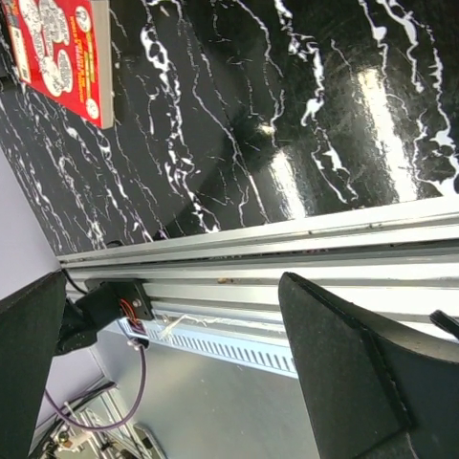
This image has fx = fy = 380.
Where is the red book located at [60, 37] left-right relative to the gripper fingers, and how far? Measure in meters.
0.124 meters left
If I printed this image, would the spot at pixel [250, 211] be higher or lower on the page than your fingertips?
higher
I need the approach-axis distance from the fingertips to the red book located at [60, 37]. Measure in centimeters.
roughly 34.7 centimeters
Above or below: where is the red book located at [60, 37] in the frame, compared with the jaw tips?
above
